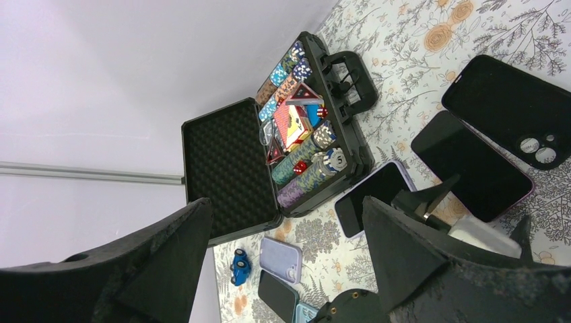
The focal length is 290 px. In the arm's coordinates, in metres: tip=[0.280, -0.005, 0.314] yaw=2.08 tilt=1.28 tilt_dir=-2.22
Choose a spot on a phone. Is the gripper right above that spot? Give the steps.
Phone: at (492, 186)
Going straight down, the gripper lands at: (506, 211)
Error right in the picture ≈ -0.009 m
Error up in the picture ≈ 0.028 m
Picture right, in the arm's axes = (cos(yaw), sin(yaw)) = (cos(2.08), sin(2.08)) = (-0.487, 0.873)
Picture up, in the arm's axes = (-sin(yaw), cos(yaw)) = (-0.873, -0.487)
Move = error right × picture right + error up × picture up = -0.009 × (-0.487, 0.873) + 0.028 × (-0.873, -0.487) = (-0.020, -0.021) m
New position = tip + move = (0.280, -0.005) + (-0.020, -0.021) = (0.260, -0.026) m
Length of the move = √((-0.020)² + (-0.021)²) = 0.029 m
Lined up (within 0.02 m)? 0.029 ≥ 0.02, so no
